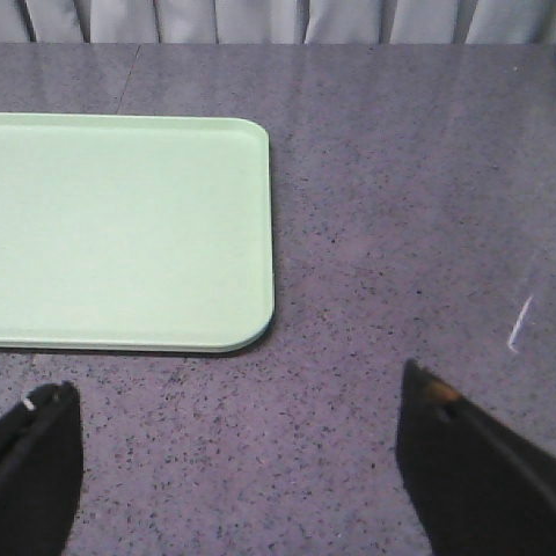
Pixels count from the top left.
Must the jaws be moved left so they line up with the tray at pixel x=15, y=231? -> yes
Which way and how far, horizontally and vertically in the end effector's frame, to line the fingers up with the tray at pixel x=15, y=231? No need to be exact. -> left by 6 in, down by 2 in
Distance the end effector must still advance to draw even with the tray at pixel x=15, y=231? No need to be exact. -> 12 in
